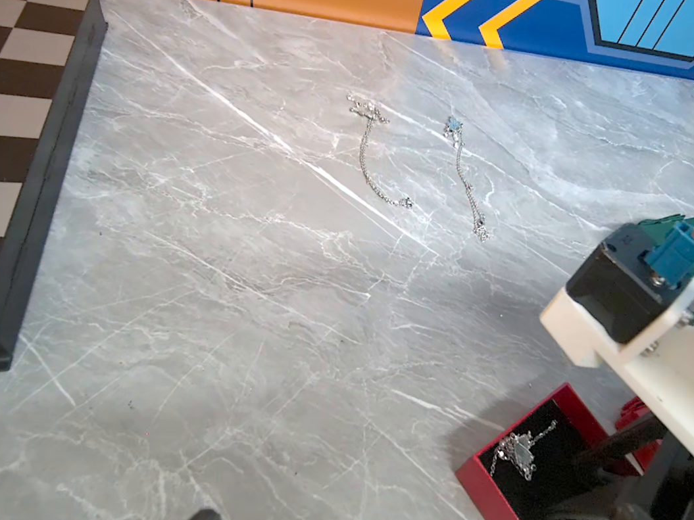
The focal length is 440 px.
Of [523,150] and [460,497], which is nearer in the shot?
[460,497]

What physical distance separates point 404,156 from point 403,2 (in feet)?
0.877

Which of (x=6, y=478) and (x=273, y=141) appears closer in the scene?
(x=6, y=478)

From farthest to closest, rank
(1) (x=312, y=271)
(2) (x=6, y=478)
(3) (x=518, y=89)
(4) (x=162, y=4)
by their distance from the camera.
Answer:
(3) (x=518, y=89) → (4) (x=162, y=4) → (1) (x=312, y=271) → (2) (x=6, y=478)

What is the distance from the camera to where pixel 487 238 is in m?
0.359

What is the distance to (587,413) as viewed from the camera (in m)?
0.237

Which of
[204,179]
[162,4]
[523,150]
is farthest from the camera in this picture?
[162,4]

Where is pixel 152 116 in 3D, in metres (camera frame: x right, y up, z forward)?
(-0.147, 0.105, 0.383)

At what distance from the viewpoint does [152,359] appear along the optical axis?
263mm

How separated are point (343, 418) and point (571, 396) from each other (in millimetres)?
136

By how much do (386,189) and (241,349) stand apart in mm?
174

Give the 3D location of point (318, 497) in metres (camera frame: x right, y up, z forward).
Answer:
(-0.014, -0.115, 0.229)

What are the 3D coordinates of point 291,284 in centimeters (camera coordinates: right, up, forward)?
(-3.5, -1.6, 30.5)

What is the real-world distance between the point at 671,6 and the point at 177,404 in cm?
79.1

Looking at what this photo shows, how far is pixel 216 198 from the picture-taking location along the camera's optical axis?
34.1 centimetres

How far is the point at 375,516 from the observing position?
0.741ft

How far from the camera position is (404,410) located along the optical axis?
0.857 feet

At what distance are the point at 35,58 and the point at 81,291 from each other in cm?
16.2

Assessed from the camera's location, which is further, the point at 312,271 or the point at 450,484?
the point at 312,271

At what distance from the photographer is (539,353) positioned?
0.977ft

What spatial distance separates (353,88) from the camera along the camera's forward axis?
0.454 meters

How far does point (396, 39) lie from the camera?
534 millimetres

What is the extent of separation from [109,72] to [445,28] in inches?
15.85
